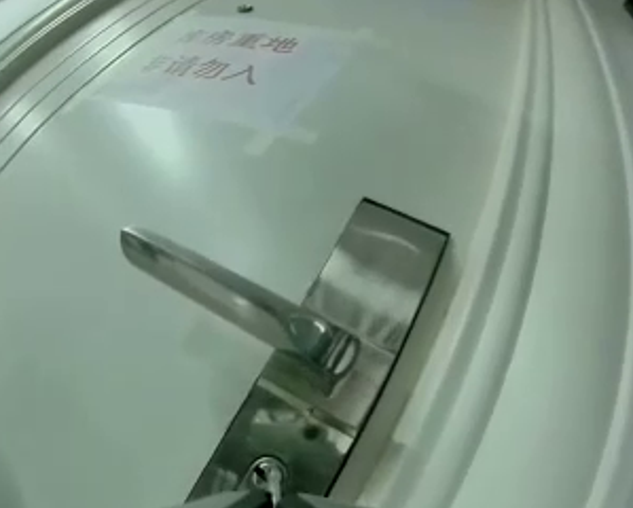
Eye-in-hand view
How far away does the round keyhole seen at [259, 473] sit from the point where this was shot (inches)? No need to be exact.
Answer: The depth is 6 inches.
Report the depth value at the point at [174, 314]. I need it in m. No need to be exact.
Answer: Around 0.20 metres.
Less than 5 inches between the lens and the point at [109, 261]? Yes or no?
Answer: no
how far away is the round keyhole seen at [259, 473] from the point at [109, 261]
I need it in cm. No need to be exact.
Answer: Just about 19 centimetres.
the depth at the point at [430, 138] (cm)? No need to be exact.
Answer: The depth is 28 centimetres.
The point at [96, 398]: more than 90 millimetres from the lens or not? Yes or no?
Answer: yes
